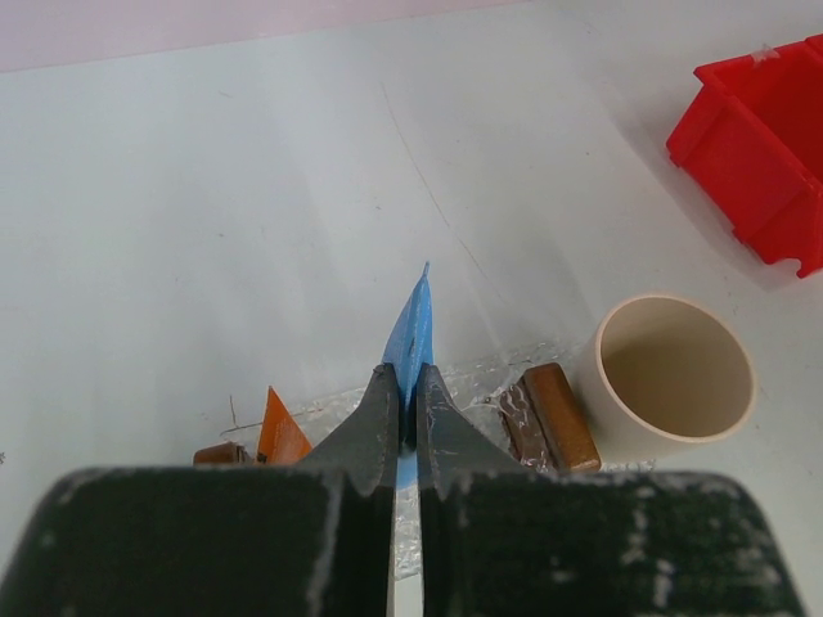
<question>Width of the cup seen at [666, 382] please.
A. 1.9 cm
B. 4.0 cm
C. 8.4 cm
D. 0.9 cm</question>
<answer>C.</answer>
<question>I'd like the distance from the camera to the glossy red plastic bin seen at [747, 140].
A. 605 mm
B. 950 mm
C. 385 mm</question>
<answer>C.</answer>
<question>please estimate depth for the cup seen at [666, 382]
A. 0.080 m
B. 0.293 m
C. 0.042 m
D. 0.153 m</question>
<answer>B.</answer>
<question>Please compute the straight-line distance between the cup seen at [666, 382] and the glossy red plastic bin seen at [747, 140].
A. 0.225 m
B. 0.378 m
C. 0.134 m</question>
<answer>A.</answer>
